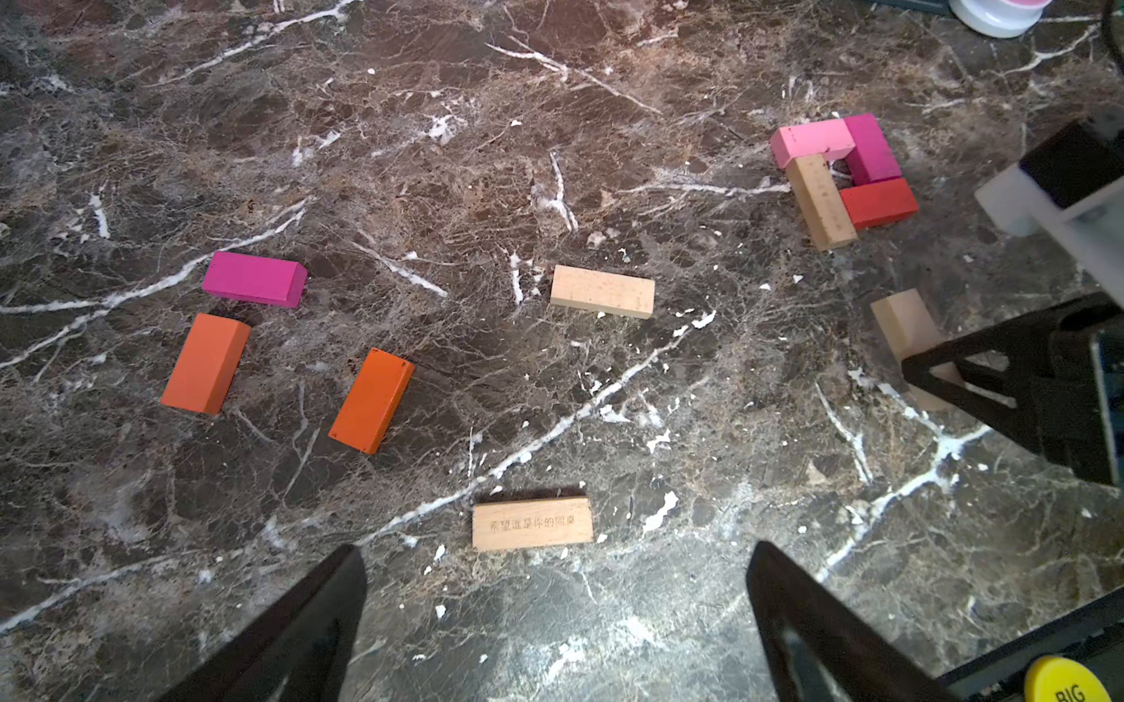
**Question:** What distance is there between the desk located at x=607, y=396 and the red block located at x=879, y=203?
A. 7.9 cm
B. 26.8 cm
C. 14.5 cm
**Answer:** B. 26.8 cm

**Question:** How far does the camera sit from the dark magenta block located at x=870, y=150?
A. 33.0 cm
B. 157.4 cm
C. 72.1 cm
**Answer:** A. 33.0 cm

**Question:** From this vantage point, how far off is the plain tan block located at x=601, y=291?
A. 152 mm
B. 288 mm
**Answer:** B. 288 mm

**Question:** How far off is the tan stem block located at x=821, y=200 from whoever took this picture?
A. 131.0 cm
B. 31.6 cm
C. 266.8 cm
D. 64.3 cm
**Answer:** B. 31.6 cm

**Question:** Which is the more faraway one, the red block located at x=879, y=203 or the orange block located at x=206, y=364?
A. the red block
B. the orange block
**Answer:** A. the red block

